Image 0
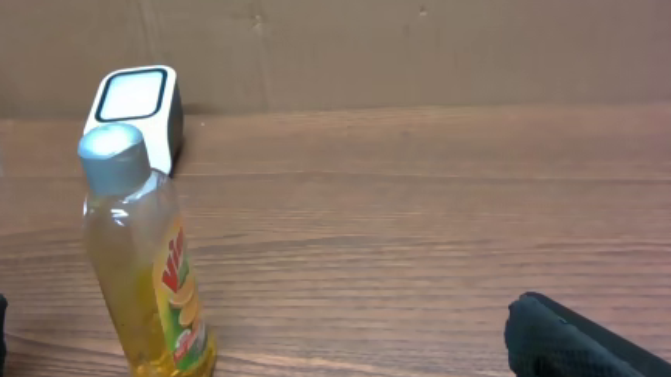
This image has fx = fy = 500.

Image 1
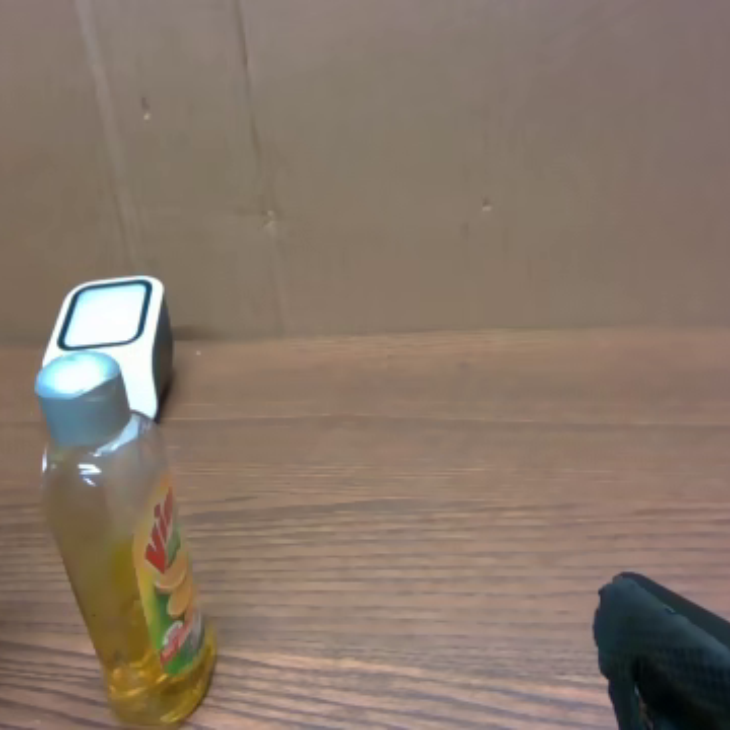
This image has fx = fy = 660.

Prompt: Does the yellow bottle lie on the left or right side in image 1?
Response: left

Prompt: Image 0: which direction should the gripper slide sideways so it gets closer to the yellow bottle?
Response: left

